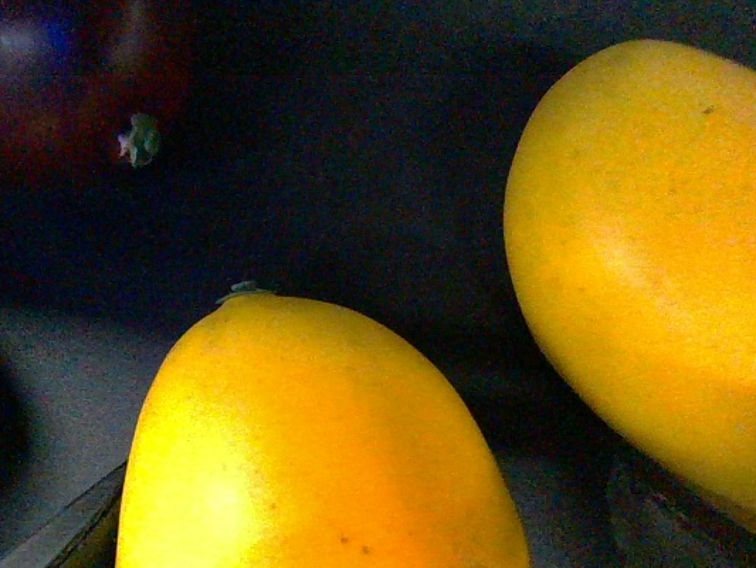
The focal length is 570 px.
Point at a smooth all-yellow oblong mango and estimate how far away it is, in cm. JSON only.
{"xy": [319, 521], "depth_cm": 6.8}
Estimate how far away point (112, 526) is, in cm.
7.9
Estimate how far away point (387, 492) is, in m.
0.070
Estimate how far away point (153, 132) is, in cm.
9.8
